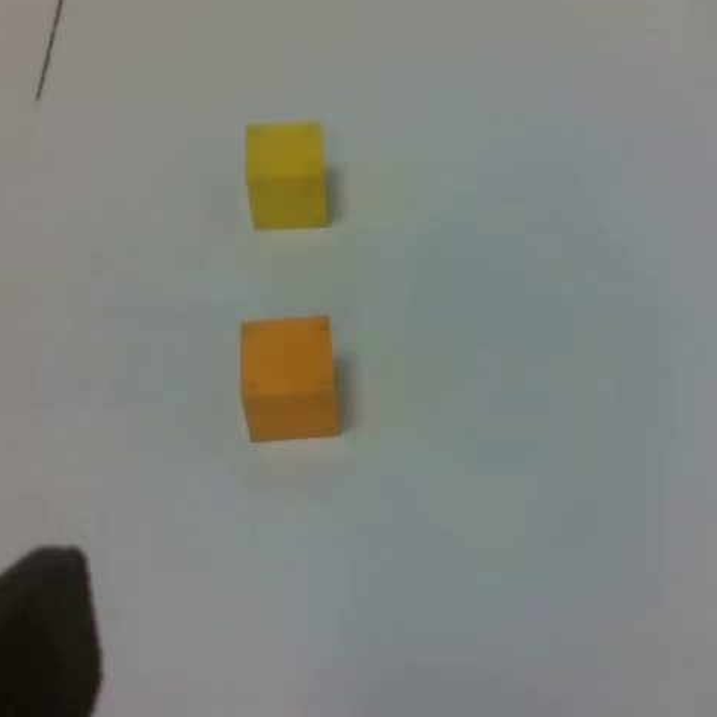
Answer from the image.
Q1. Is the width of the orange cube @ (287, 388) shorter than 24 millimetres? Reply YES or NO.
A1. NO

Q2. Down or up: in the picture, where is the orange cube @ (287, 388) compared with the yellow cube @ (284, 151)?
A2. down

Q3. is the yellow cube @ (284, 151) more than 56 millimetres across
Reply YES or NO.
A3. NO

